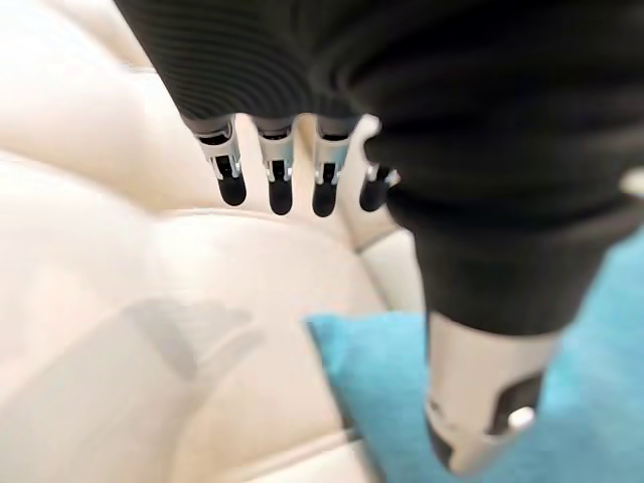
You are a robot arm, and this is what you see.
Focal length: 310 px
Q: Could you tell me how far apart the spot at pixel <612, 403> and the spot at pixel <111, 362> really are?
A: Somewhere around 25 cm.
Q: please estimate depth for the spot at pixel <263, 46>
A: Maybe 7 cm.
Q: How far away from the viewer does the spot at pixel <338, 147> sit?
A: I'd say 15 cm.
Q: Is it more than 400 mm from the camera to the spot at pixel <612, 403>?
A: no
